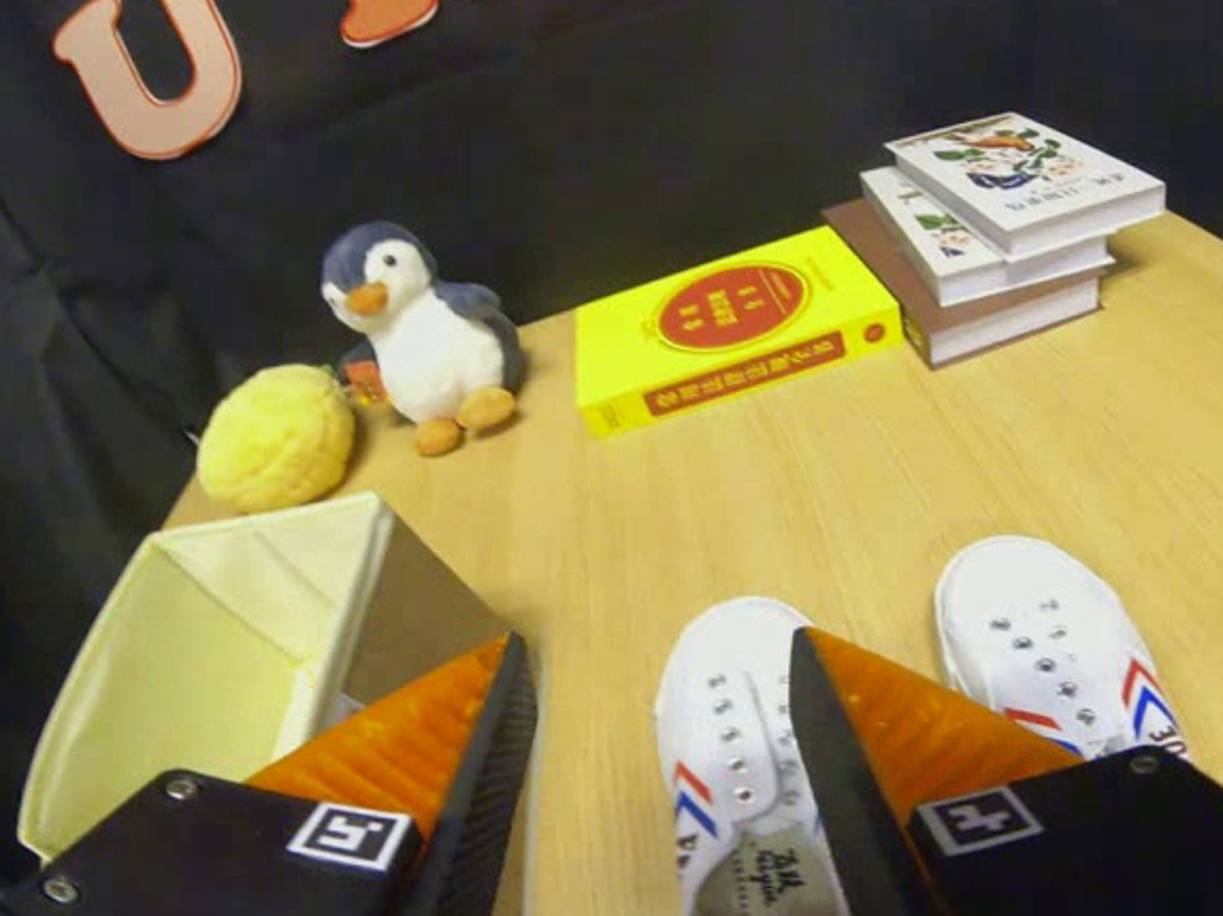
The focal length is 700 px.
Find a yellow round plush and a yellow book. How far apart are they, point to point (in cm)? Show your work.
Yellow round plush: pixel (278, 433), depth: about 55.3 cm
Yellow book: pixel (780, 312), depth: about 55.2 cm
Difference across the image: about 44.9 cm
Depth difference = 55.3 - 55.2 = 0.1 cm
Distance = sqrt(difference across the image^2 + depth difference^2) = sqrt(44.9^2 + 0.1^2) = 44.9 cm
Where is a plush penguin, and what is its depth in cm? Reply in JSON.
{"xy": [439, 333], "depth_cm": 58.1}
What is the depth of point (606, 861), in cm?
25.1
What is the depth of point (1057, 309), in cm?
47.7
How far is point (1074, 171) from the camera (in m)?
0.489
